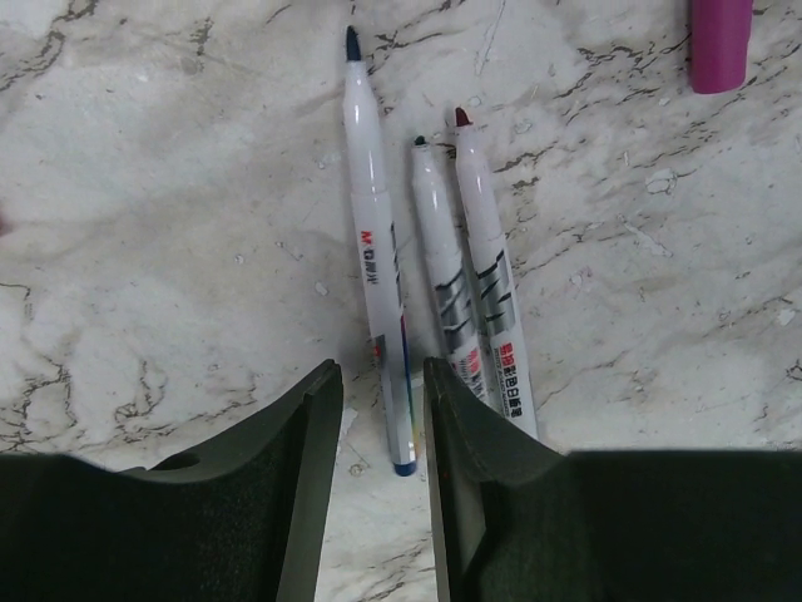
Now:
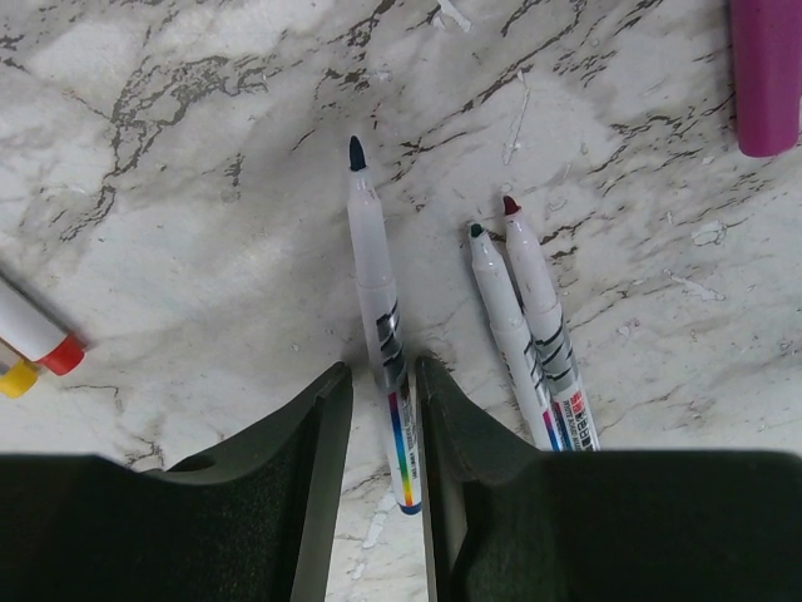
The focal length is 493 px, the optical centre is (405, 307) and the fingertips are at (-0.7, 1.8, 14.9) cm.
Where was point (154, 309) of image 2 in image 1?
[88, 192]
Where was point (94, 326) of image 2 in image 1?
[14, 205]
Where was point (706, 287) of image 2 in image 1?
[655, 241]
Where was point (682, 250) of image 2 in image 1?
[636, 196]
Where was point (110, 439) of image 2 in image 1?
[11, 356]
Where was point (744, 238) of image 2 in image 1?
[693, 191]
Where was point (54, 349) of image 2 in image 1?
out of view
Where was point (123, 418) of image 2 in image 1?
[30, 329]
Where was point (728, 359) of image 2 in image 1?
[672, 325]
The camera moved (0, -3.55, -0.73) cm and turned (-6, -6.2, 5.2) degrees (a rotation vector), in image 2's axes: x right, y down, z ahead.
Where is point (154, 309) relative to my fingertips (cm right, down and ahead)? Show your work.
In image 1: (88, 192)
Lens distortion: small
Without the rotation = (88, 192) rotated by (6, 6.2, -5.2) degrees = (141, 171)
Disparity in y = 171 − 309 = -138 px
Pixels from centre = 171 − 307 = -136 px
Depth = (focal length × move down − pixels from centre × move ahead) / disparity = (493 × (-3.55) − (-136) × (-0.73)) / (-138) = (-1750.15 − 99.28) / (-138) = -1849.43 / (-138) = 13.4 cm
Right of the camera = (x − centre x) × depth / focal length = (154 − 405) × 13.4 / 493 = -6.8 cm
Down from the camera = (y − centre y) × depth / focal length = (309 − 307) × 13.4 / 493 = 0.1 cm
From the fingertips = (right, down, depth) − fingertips = (-6.8, 0.1, 13.4) − (-0.7, 1.8, 14.9) = (-6.1, -1.7, -1.5) cm
Between the fingers? no
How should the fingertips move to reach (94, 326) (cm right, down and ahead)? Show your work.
In image 1: (14, 205)
Lens distortion: small
Without the rotation = (14, 205) rotated by (6, 6.2, -5.2) degrees = (78, 192)
Disparity in y = 192 − 326 = -134 px
Pixels from centre = 192 − 307 = -115 px
Depth = (focal length × move down − pixels from centre × move ahead) / disparity = (493 × (-3.55) − (-115) × (-0.73)) / (-134) = (-1750.15 − 83.95) / (-134) = -1834.1 / (-134) = 13.7 cm
Right of the camera ≈ -8.8 cm
Down from the camera ≈ 0.5 cm
From the fingertips = (right, down, depth) − fingertips = (-8.8, 0.5, 13.7) − (-0.7, 1.8, 14.9) = (-8.1, -1.3, -1.2) cm
Between the fingers? no
